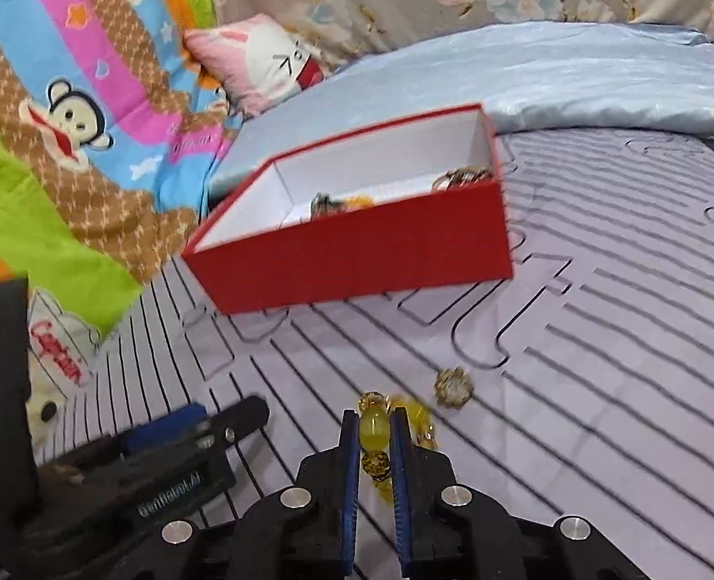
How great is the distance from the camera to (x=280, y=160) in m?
0.398

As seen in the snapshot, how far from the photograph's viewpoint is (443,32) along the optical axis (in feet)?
3.170

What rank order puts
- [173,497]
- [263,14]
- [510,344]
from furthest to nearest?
[263,14] > [510,344] > [173,497]

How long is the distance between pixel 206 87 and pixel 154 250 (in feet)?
1.938

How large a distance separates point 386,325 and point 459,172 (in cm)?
19.4

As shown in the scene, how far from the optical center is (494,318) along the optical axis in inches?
7.95

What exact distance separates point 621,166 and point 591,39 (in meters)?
0.751

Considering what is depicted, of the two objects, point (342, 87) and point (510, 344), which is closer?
point (510, 344)

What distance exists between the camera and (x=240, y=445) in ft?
0.649

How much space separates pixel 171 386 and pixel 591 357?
0.910ft

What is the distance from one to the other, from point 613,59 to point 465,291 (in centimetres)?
64.9

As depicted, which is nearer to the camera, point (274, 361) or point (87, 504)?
point (87, 504)

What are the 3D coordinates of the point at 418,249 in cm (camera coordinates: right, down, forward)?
(3.5, -2.4, 22.0)

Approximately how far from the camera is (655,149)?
27.7 centimetres

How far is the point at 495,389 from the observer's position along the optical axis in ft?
0.553

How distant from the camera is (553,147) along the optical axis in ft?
1.100

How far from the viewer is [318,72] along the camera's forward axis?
1.080 meters

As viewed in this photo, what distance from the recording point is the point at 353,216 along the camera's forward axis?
8.40 inches

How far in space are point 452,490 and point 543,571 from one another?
0.091ft

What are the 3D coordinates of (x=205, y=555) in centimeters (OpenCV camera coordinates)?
(-3.2, 5.3, 6.0)

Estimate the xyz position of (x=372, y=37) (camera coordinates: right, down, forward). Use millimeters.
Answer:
(38, -802, 1024)

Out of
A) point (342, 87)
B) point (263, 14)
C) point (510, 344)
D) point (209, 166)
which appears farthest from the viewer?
point (263, 14)

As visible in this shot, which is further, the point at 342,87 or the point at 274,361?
the point at 342,87
